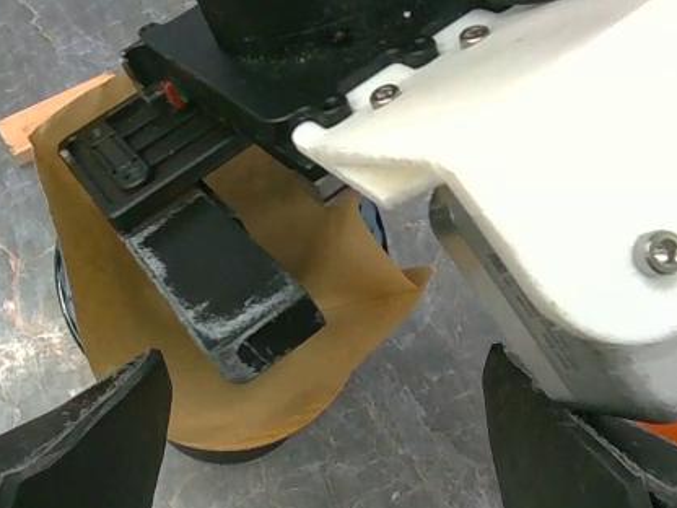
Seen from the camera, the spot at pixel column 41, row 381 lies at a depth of 37.1cm.
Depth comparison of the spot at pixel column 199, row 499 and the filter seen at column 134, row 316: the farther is the spot at pixel column 199, row 499.
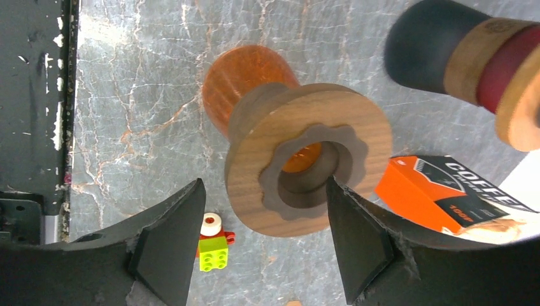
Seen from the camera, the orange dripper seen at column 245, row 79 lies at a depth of 19.9cm.
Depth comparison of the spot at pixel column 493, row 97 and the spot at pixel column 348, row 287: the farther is the spot at pixel column 493, row 97.
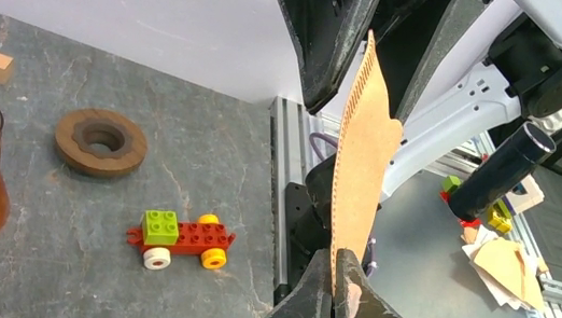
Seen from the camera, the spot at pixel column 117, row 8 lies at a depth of 73.4cm.
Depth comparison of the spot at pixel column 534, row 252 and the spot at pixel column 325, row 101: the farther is the spot at pixel column 534, row 252.
